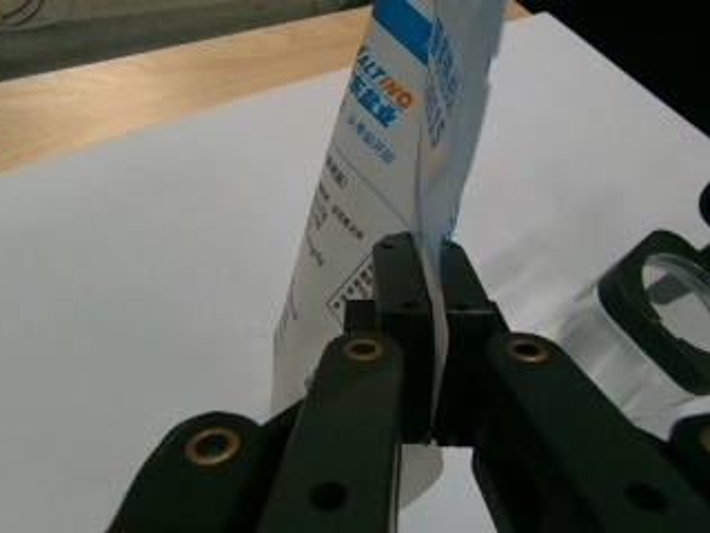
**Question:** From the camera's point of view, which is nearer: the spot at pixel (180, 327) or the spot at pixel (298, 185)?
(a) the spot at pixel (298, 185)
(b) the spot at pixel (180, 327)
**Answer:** (b) the spot at pixel (180, 327)

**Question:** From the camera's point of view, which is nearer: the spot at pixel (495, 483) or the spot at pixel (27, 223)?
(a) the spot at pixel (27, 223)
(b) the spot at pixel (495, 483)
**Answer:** (b) the spot at pixel (495, 483)

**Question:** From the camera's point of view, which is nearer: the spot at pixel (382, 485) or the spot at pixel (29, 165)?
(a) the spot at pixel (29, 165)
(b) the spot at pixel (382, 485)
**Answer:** (b) the spot at pixel (382, 485)

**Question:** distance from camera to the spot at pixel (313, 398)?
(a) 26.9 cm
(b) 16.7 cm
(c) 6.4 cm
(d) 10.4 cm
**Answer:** (c) 6.4 cm

